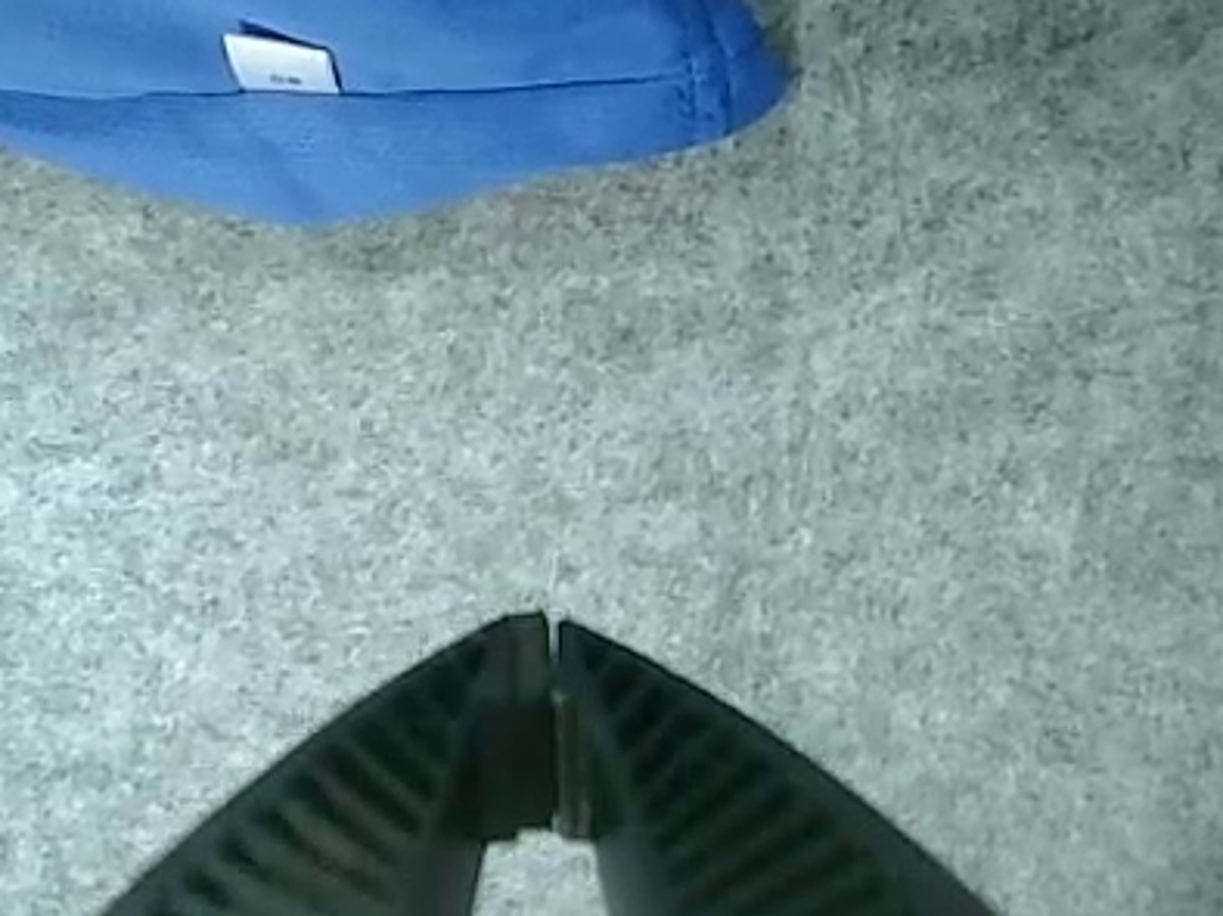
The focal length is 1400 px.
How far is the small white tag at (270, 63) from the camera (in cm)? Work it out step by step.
Actual size ≈ 1.4 cm
Endpoints: (227, 62), (332, 66)
Apparent size = √((332 − 227)² + (66 − 62)²) = 105 px
Depth = focal length × actual size ÷ apparent size = 1400 × 1.4 ÷ 105 = 18.7 cm
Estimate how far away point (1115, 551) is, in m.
0.229
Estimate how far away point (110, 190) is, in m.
0.235
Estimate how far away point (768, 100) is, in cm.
21.1
